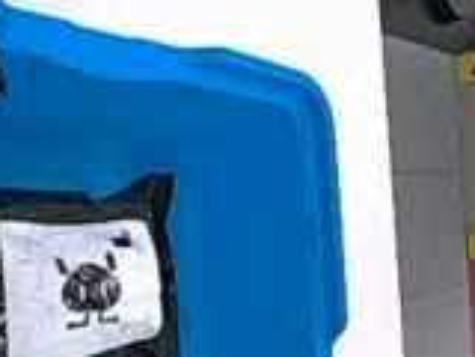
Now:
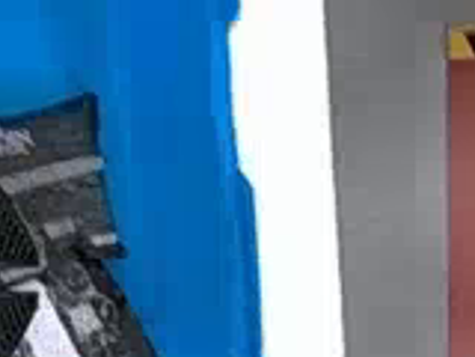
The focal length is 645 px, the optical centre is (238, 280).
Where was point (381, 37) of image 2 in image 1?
[406, 239]
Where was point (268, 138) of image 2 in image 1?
out of view
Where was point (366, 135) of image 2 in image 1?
hidden
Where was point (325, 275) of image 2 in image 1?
out of view
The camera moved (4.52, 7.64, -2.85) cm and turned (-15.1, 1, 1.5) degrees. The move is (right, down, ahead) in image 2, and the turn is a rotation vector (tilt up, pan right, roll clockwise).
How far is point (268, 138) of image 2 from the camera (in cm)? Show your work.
Same point in image 1: out of view, so can't triangulate
Depth ≈ 47.1 cm
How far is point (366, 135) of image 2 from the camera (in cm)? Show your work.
Same point in image 1: hidden, so can't triangulate
Depth ≈ 195.9 cm
